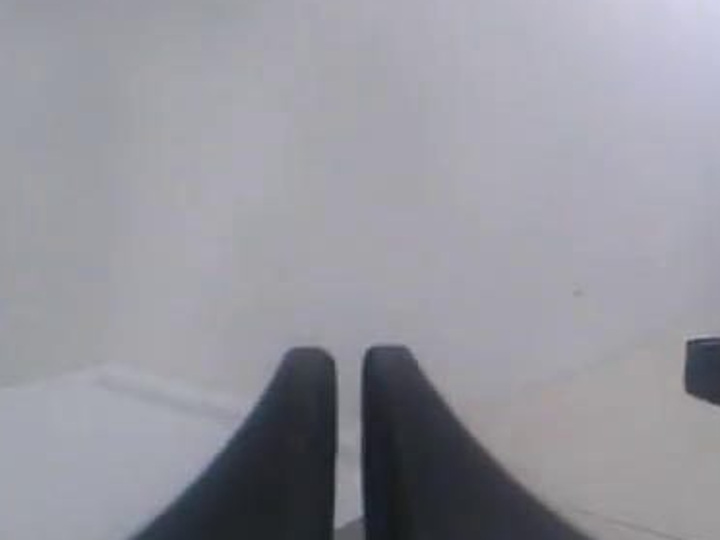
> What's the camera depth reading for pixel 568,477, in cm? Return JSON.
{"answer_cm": 88.9}
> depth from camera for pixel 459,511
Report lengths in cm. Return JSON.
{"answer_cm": 7.7}
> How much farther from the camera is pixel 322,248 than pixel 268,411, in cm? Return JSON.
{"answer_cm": 67.2}
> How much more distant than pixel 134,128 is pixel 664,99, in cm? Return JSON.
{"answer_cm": 54.3}
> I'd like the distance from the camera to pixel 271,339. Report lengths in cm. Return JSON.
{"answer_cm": 74.2}
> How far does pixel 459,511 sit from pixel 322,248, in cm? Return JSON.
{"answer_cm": 69.2}
